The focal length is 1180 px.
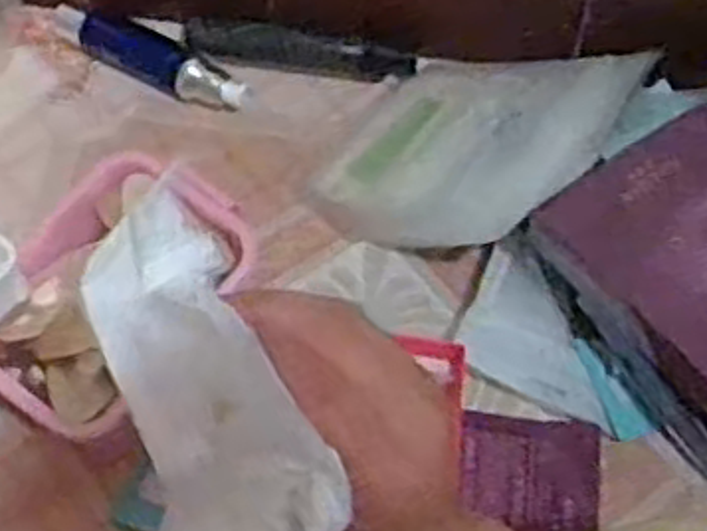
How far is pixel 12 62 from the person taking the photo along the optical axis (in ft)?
2.782

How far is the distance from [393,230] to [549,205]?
0.106m

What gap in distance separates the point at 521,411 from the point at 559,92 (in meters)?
0.217

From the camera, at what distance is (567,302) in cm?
74.5

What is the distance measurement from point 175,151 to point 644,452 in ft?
1.216

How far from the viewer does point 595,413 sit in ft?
2.393

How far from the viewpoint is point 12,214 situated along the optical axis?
79.8cm

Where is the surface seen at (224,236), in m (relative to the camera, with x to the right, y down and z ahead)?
(-0.075, -0.017, 0.690)

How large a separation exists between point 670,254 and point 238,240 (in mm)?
269

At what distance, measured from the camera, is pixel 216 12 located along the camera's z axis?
86.1 centimetres

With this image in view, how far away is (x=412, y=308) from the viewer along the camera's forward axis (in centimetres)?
77.9

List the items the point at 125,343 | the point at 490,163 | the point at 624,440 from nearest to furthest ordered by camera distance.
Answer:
the point at 125,343
the point at 624,440
the point at 490,163

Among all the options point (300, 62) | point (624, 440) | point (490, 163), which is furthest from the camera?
point (300, 62)

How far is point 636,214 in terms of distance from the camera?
2.443 feet

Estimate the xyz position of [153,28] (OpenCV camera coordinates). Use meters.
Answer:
(-0.146, -0.173, 0.872)

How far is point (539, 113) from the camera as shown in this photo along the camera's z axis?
0.788 m

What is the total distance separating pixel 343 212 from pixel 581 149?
0.163 m

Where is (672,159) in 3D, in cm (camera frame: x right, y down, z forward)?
(19.6, -6.5, 72.6)

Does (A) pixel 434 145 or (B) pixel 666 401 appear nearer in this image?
(B) pixel 666 401

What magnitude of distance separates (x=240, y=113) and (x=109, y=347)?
1.787 ft

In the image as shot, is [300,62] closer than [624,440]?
No

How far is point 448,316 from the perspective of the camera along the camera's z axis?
0.772 metres
